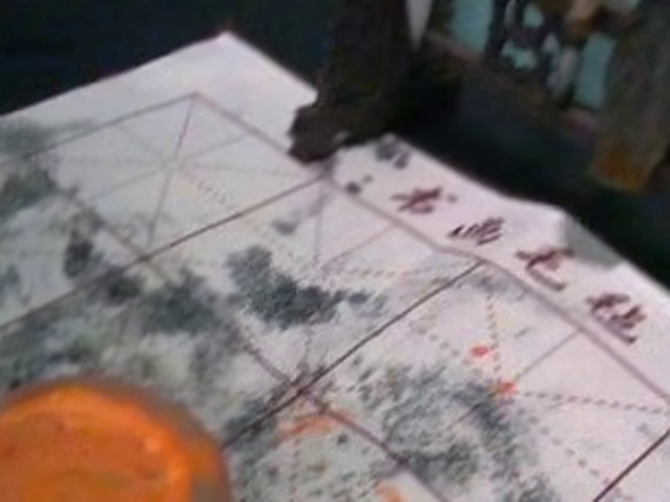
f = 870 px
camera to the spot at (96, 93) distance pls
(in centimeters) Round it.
approx. 47 cm
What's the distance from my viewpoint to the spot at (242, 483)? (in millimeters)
approx. 274 mm
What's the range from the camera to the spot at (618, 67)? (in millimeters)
approx. 290 mm
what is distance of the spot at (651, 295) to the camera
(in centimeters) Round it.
approx. 35 cm
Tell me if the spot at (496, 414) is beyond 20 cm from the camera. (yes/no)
yes
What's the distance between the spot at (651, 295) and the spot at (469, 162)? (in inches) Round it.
approx. 5 in
